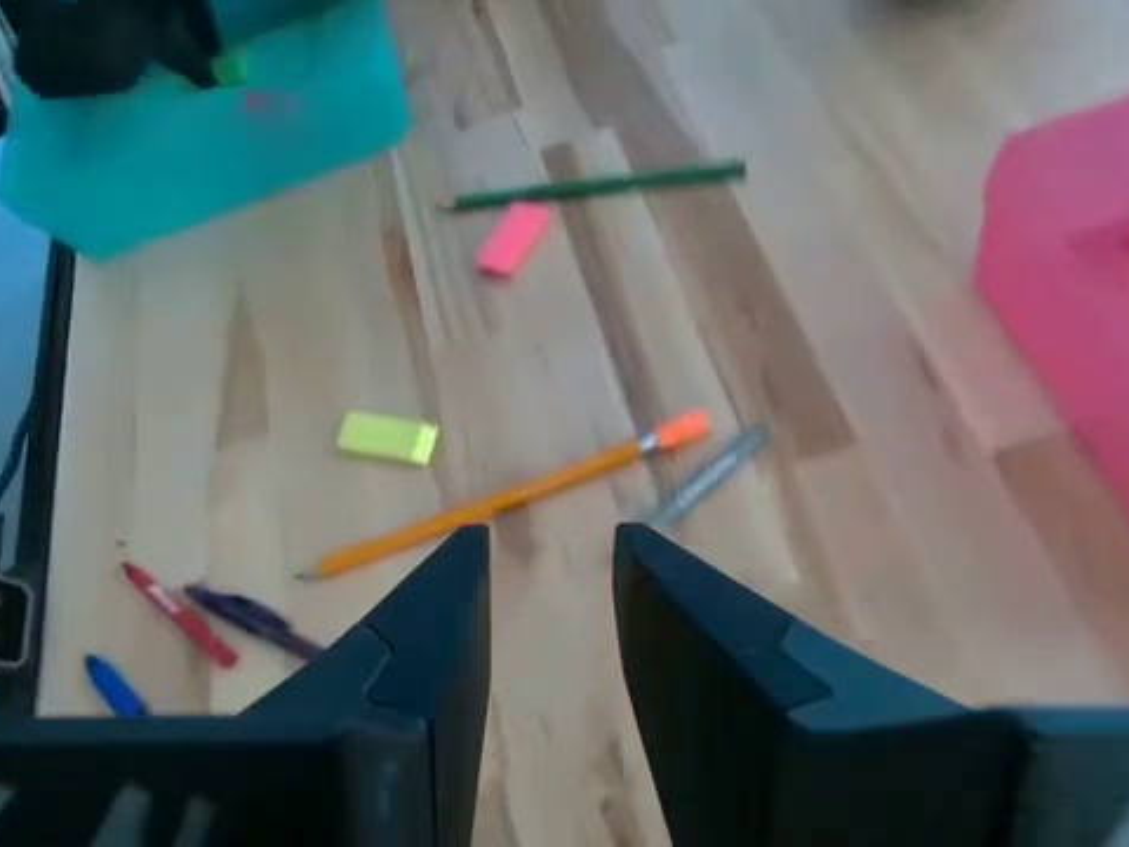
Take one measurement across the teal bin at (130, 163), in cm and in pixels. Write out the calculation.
Real size ≈ 25.1 cm
Edges: (1, 192), (391, 40)
Size in pixels = √((391 − 1)² + (192 − 40)²) = 419 px
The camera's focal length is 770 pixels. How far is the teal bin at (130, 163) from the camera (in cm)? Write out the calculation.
Depth = focal length × real size ÷ size in pixels = 770 × 25.1 ÷ 419 = 46.1 cm
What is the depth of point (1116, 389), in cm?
26.8
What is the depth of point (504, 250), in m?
0.418
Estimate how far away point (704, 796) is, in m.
0.073
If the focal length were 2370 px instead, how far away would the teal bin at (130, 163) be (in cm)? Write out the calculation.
Depth = focal length × real size ÷ size in pixels = 2370 × 25.1 ÷ 419 = 142.0 cm
